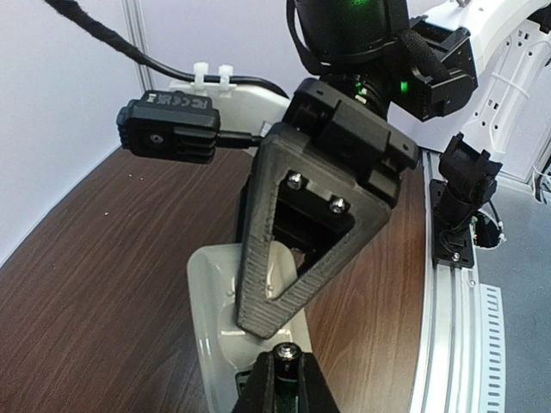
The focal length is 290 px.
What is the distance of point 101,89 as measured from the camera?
0.571m

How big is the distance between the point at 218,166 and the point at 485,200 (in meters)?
0.475

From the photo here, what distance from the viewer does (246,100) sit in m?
0.142

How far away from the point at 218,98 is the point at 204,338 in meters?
0.116

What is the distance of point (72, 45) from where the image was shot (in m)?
0.450

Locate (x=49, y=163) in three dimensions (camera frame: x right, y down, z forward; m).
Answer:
(-0.511, -0.114, 0.487)

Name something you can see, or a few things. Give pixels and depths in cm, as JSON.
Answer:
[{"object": "remote", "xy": [211, 344], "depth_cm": 10.3}, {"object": "dark battery", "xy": [289, 354], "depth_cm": 8.7}]

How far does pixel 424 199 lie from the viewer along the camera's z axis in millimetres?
481

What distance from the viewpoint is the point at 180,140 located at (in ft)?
0.440

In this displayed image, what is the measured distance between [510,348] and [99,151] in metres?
0.901

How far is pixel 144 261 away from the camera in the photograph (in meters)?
0.394

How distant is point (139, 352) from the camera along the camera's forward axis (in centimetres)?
29.5

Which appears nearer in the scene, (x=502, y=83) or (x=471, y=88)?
(x=471, y=88)

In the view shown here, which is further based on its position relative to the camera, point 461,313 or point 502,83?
point 461,313

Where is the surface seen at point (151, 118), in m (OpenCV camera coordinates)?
(-0.062, -0.046, 0.122)

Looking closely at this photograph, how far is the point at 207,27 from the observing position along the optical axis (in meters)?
0.560

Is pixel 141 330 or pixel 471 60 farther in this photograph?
pixel 141 330

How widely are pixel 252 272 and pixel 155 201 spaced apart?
0.438 metres
